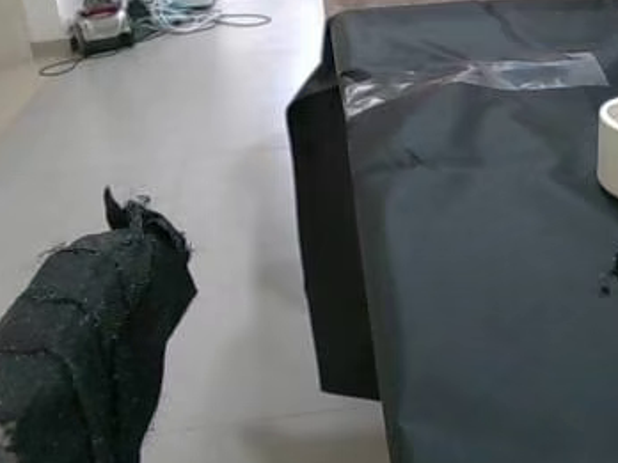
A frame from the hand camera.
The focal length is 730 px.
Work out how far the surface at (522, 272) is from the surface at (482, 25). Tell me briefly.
36 centimeters

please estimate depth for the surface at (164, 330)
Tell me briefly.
Looks like 10 centimeters.

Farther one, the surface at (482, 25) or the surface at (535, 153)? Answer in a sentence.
The surface at (482, 25) is deeper.

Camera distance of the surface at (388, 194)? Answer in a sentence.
Its depth is about 33 centimeters.

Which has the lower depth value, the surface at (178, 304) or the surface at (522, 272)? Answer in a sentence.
The nearer one is the surface at (178, 304).

